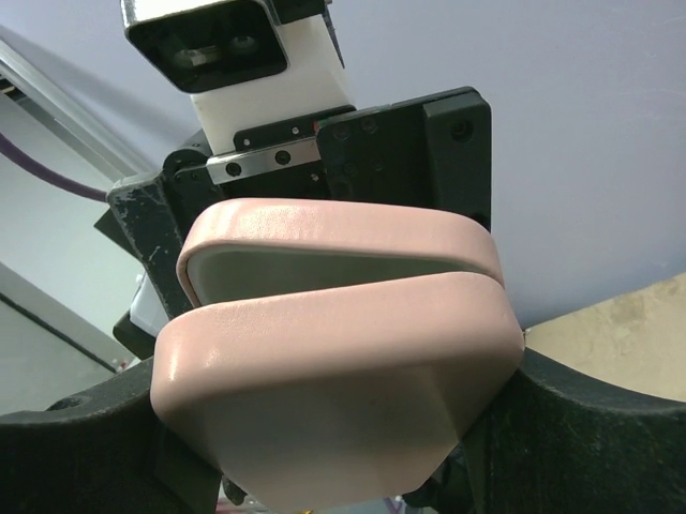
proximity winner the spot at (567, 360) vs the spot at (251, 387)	the spot at (251, 387)
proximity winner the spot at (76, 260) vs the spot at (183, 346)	the spot at (183, 346)
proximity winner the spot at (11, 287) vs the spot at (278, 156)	the spot at (278, 156)
